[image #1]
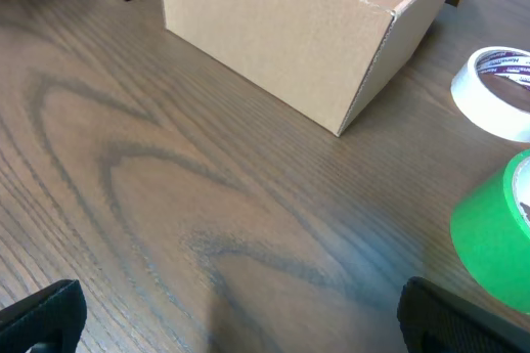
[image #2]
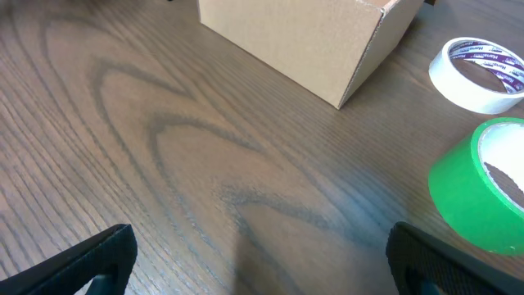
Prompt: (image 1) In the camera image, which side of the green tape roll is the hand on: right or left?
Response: left

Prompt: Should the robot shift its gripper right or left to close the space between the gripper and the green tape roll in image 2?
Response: right

